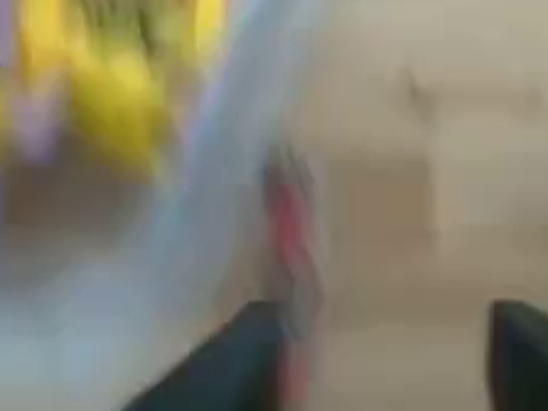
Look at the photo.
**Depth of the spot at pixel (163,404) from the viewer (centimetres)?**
Maybe 7.4 centimetres.

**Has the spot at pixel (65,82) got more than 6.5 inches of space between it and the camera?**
yes

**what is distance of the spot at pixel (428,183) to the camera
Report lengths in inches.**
Approximately 11.2 inches.

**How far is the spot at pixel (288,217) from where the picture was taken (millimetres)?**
The depth is 282 millimetres.

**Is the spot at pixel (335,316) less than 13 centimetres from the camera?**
no

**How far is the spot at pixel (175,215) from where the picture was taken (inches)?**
The camera is 11.0 inches from the spot at pixel (175,215).

